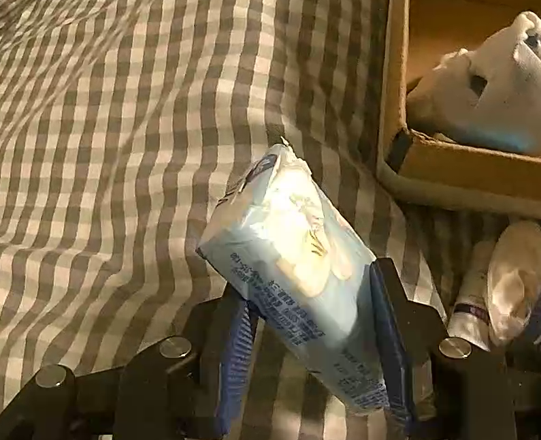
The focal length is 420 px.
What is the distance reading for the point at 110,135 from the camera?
0.797 feet

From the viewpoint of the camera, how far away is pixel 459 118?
0.17 meters

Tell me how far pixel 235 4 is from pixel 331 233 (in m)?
0.20

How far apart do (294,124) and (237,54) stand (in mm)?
57

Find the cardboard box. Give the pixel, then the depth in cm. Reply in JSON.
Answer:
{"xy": [533, 185], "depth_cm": 16.2}

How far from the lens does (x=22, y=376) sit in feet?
0.50

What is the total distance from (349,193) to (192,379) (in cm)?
14.2

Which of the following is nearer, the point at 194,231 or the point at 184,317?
the point at 184,317

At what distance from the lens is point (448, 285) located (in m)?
0.21

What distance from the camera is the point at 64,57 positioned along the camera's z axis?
0.945 feet

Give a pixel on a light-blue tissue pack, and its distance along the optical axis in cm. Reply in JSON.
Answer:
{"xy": [290, 243], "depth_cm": 9.8}

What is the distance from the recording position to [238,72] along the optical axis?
0.22m

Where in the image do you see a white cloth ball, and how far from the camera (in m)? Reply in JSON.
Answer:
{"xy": [515, 92], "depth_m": 0.149}

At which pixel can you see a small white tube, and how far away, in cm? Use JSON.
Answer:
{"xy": [468, 297], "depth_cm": 19.3}

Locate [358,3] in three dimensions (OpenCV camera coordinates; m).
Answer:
(0.059, -0.148, 0.256)

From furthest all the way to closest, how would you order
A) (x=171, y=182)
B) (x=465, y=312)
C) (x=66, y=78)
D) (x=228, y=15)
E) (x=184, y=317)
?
(x=66, y=78), (x=228, y=15), (x=171, y=182), (x=465, y=312), (x=184, y=317)

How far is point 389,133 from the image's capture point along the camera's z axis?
0.17m

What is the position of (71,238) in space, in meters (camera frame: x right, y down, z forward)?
(-0.115, 0.014, 0.223)

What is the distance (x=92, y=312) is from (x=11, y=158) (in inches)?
5.85

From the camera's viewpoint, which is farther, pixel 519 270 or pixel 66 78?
pixel 66 78

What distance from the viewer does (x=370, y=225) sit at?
199mm
